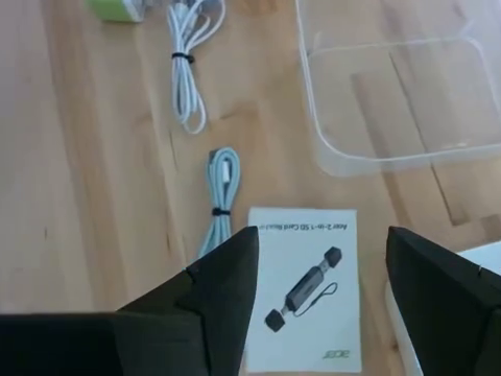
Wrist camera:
What offset, measured in the gripper's frame, separates the fingertips from the white printed card at pixel [304, 298]? left: 0.2 inches / down: 4.3 inches / forward: 4.4 inches
